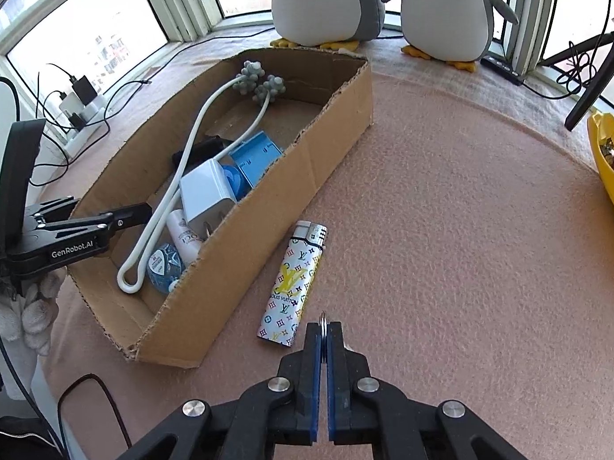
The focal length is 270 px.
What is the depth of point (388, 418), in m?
0.064
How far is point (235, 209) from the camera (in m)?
0.123
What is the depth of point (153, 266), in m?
0.168
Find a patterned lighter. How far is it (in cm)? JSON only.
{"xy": [293, 282], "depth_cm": 16.4}
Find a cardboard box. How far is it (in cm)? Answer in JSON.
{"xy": [277, 183], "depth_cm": 14.3}
